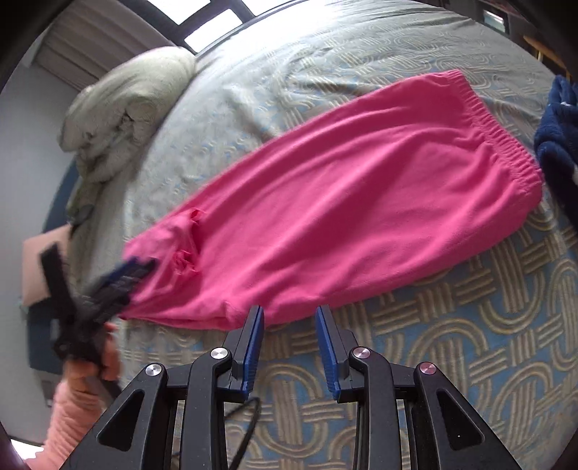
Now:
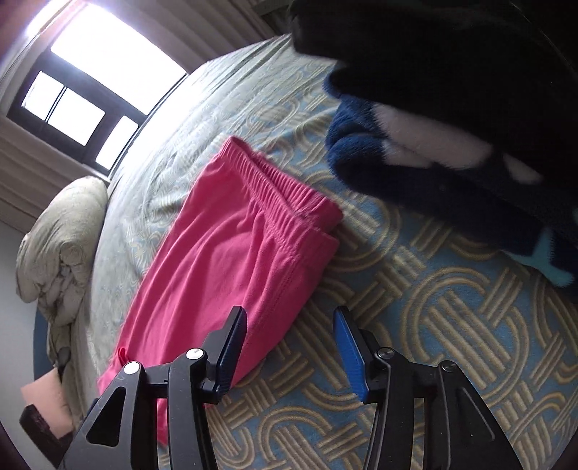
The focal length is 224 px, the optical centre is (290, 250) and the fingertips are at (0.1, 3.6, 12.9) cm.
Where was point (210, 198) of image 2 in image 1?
[419, 101]
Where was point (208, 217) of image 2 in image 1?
[409, 115]
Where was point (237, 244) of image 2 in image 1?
[456, 153]
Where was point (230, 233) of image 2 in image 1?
[444, 140]
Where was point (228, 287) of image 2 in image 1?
[438, 181]
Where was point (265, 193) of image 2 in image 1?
[498, 133]
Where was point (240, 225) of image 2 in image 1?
[459, 140]
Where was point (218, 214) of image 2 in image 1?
[424, 118]
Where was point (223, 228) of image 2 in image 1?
[437, 130]
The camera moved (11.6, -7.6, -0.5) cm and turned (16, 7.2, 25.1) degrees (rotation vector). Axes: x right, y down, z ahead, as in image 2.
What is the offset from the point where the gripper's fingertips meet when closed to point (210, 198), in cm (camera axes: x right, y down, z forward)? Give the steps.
Same point in image 1: (419, 101)
Lens distortion: too large to triangulate
Depth ≈ 19.6 cm
Right of the camera ≈ -7.5 cm
Down from the camera ≈ -4.9 cm
From the fingertips = (right, down, depth) - fingertips = (-7.5, -4.9, 19.6) - (0.1, 3.6, 12.9) = (-7.6, -8.5, 6.7) cm
Between the fingers? no
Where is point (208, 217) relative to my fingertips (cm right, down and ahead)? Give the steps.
Same point in image 1: (409, 115)
Lens distortion: too large to triangulate
Depth ≈ 19.5 cm
Right of the camera ≈ -7.5 cm
Down from the camera ≈ -3.0 cm
From the fingertips = (right, down, depth) - fingertips = (-7.5, -3.0, 19.5) - (0.1, 3.6, 12.9) = (-7.6, -6.6, 6.6) cm
Between the fingers? no
